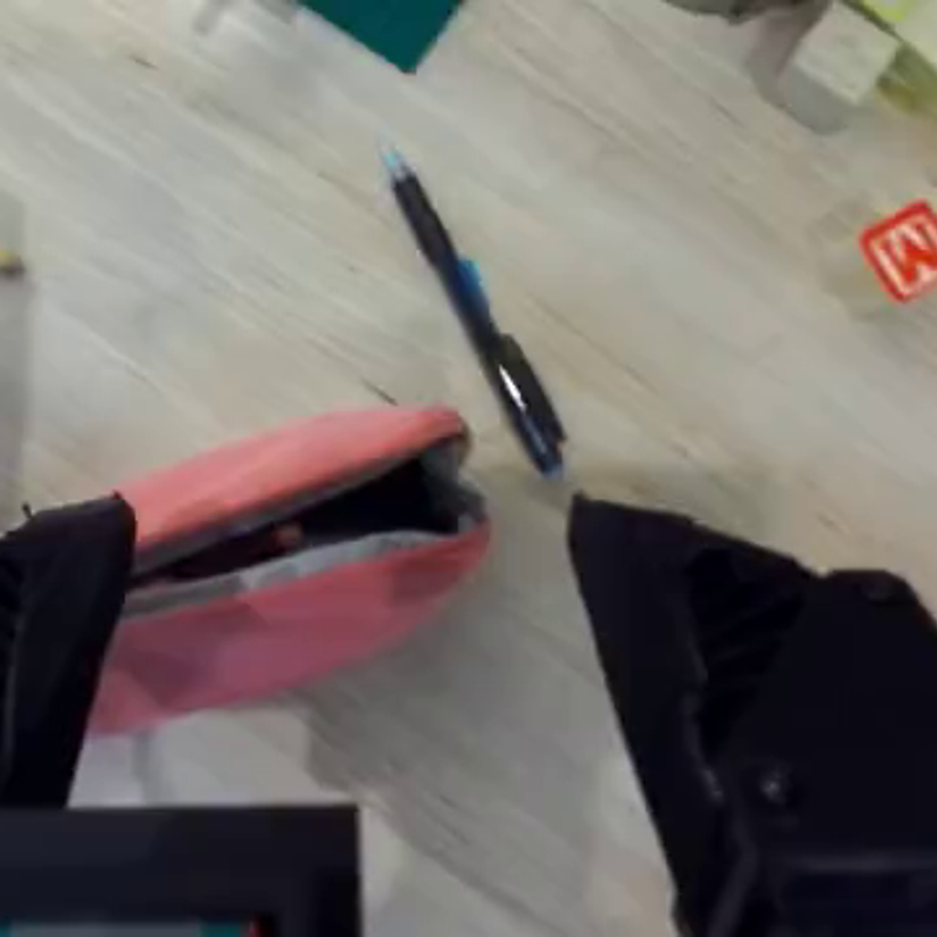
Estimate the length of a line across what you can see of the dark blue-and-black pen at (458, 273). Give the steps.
Actual span ~ 13.7 cm
Endpoints: (399, 158), (561, 472)
Span in pixels = sqrt((561 - 399)**2 + (472 - 158)**2) = 353 px
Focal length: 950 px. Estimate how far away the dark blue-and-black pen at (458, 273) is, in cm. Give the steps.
Depth = focal length * actual span / span in pixels = 950 * 13.7 / 353 = 36.9 cm
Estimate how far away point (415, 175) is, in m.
0.369
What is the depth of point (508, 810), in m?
0.363
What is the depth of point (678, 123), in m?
0.377
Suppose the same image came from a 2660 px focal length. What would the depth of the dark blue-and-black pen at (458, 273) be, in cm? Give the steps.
Depth = focal length * actual span / span in pixels = 2660 * 13.7 / 353 = 103.2 cm
